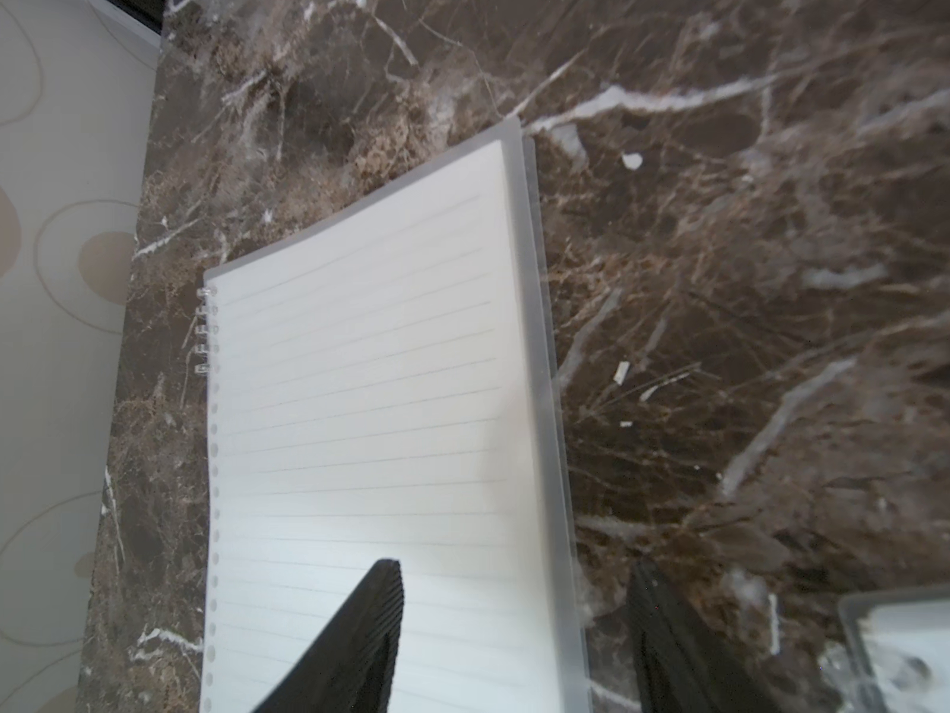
[INFO] the large lined notebook near x=383, y=414 left/right of gripper: Left
[INFO] depth to the large lined notebook near x=383, y=414: 0.155 m
